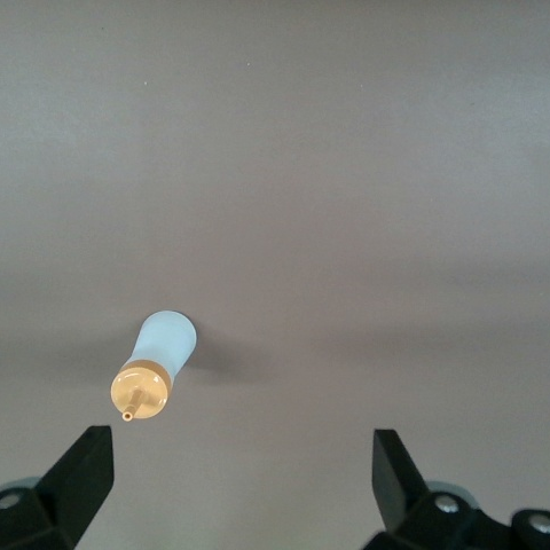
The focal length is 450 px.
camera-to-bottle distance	42 cm
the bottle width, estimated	5 cm
